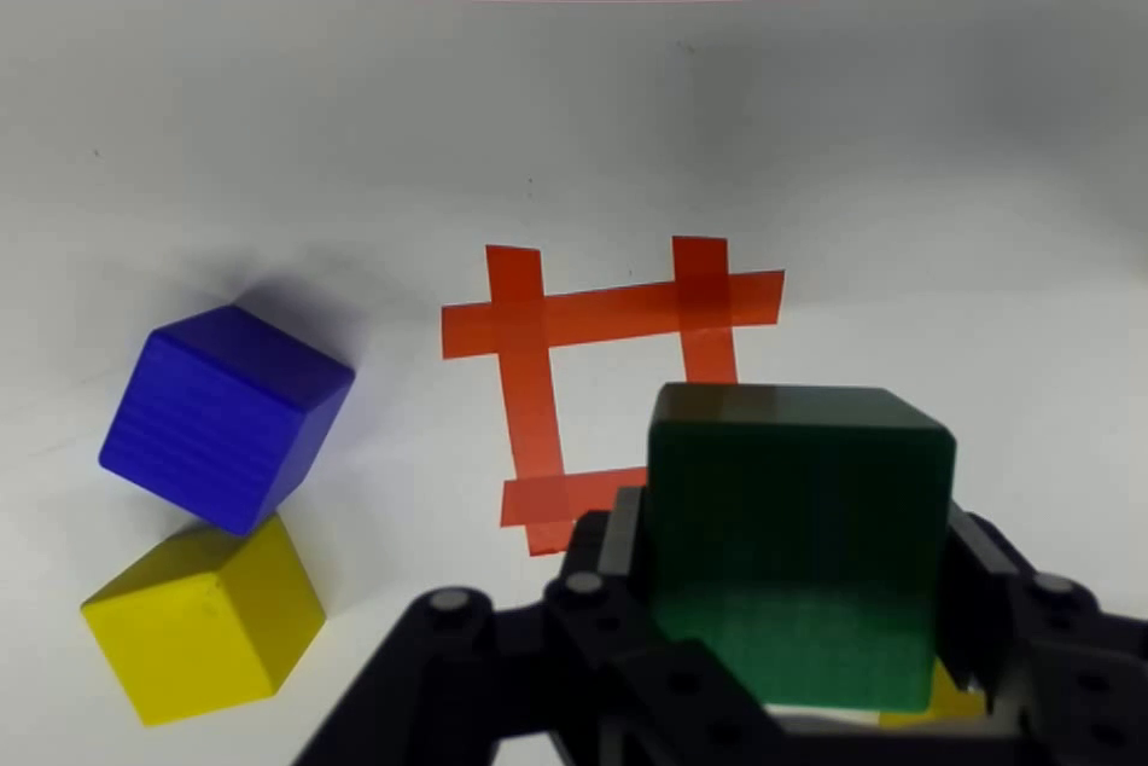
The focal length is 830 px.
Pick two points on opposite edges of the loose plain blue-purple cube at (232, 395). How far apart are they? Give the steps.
Actual span: about 6.9 cm
Edges: (178, 505), (269, 321)
Span in pixels = sqrt((269 - 178)^2 + (505 - 321)^2) = 205 px
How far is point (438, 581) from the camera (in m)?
0.32
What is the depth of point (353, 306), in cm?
28.9
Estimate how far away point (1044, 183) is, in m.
0.27
